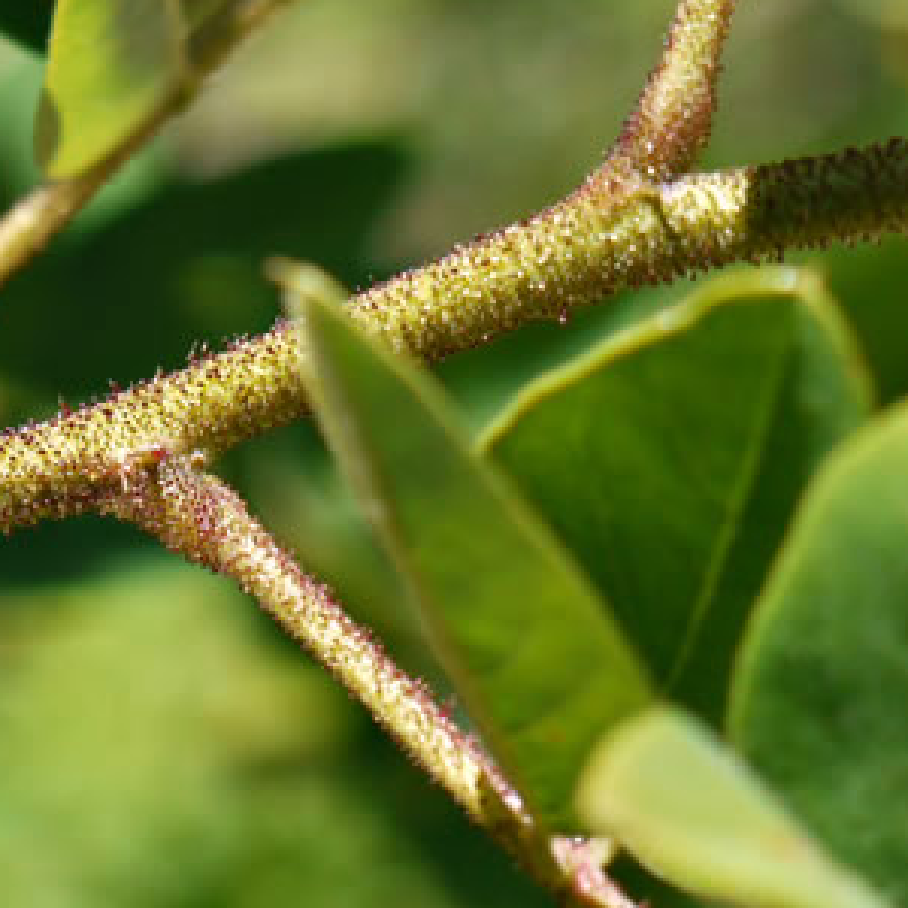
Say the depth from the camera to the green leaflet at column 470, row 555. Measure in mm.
144 millimeters
